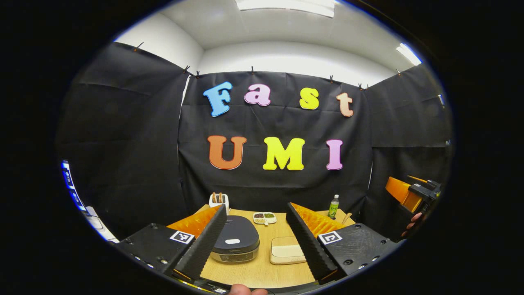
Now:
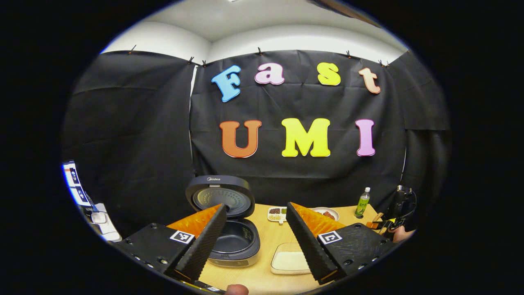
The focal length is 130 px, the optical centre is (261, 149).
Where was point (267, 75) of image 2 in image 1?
[256, 96]
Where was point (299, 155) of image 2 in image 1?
[277, 169]
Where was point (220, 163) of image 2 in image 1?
[206, 173]
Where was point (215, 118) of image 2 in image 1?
[203, 131]
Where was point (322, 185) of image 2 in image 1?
[297, 194]
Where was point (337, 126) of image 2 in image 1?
[311, 145]
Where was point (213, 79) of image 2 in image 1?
[205, 93]
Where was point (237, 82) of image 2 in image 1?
[227, 99]
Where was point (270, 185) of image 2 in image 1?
[251, 194]
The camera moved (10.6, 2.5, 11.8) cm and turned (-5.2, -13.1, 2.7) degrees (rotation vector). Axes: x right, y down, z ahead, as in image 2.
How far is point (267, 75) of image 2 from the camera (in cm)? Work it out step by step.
In image 1: (256, 96)
Lens distortion: too large to triangulate
Depth by eye ≈ 81.7 cm
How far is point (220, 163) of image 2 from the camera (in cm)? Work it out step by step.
In image 1: (206, 173)
Lens distortion: too large to triangulate
Depth by eye ≈ 94.5 cm
